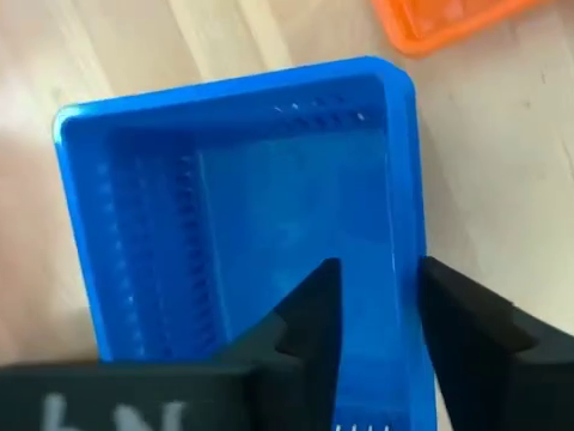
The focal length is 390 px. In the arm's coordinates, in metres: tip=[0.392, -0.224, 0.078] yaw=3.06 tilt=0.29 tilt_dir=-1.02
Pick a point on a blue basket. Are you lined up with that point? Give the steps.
Blue basket: at (240, 178)
Spot straight below the gripper: (395, 236)
Offset right in the image ≈ -0.077 m
Offset up in the image ≈ 0.026 m
Image right, in the arm's axes = (cos(yaw), sin(yaw)) = (cos(3.06), sin(3.06)) = (-0.997, 0.082)
Image up, in the arm's axes = (-sin(yaw), cos(yaw)) = (-0.082, -0.997)
Move = offset right * image right + offset up * image up = -0.077 * (-0.997, 0.082) + 0.026 * (-0.082, -0.997) = (0.075, -0.032) m
Target = tip + move = (0.392, -0.224) + (0.075, -0.032) = (0.467, -0.256) m
Length of the move = sqrt(0.075^2 + (-0.032)^2) = 0.082 m
Lined up (within 0.02 m)? 0.082 >= 0.02, so no
